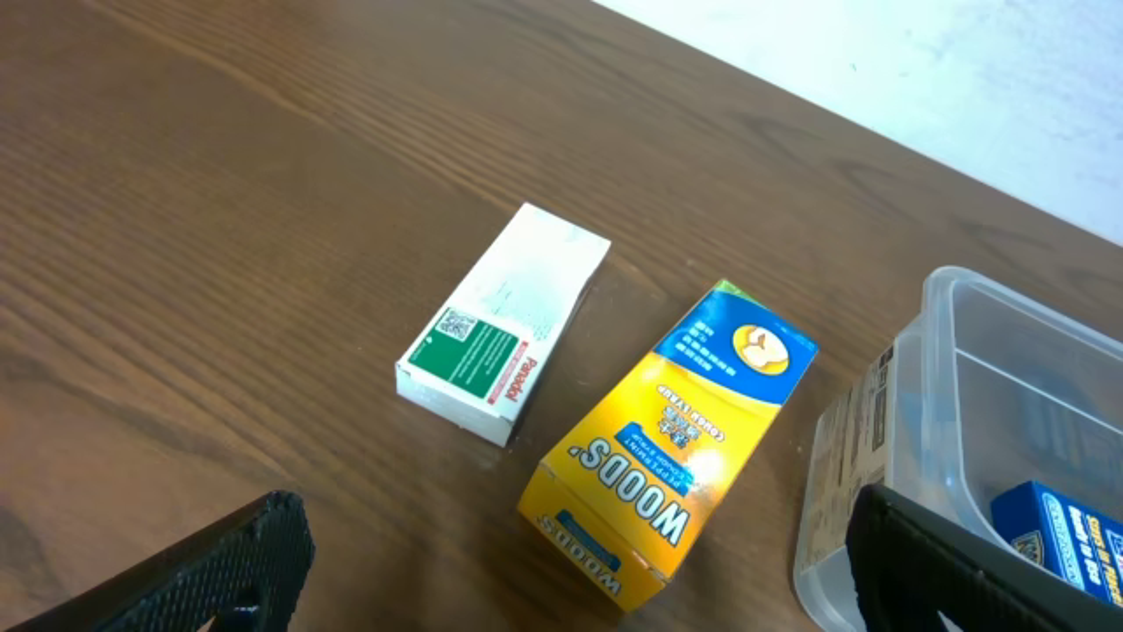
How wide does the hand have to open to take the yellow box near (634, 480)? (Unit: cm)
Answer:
5.3cm
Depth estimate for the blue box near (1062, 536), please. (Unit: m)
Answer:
0.213m
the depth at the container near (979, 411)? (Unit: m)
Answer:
0.236m
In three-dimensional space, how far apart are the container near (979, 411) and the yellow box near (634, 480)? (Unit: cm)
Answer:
15.5cm
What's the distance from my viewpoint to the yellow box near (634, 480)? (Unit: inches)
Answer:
7.8in
